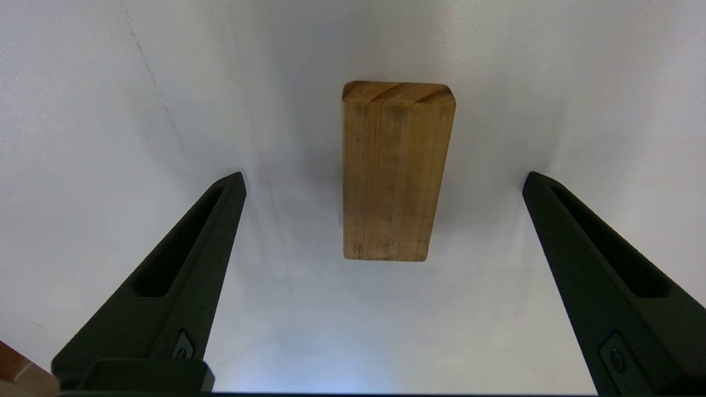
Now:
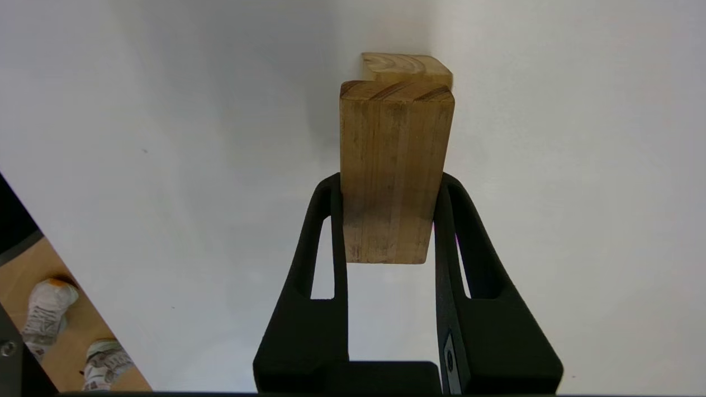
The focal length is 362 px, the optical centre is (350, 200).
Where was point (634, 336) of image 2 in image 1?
out of view
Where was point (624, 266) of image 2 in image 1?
out of view
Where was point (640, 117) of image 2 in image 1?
out of view
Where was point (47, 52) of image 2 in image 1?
out of view
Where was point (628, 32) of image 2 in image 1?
out of view
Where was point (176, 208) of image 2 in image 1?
out of view
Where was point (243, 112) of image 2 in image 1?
out of view
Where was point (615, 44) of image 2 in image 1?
out of view
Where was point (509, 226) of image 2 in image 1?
out of view
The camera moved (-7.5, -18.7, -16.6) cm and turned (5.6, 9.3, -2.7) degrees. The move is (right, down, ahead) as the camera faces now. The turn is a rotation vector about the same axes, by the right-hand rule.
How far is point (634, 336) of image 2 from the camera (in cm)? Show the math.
Same point in image 1: out of view, so can't triangulate
Depth ≈ 30.5 cm
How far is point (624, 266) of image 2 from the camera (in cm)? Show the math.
Same point in image 1: out of view, so can't triangulate
Depth ≈ 26.1 cm
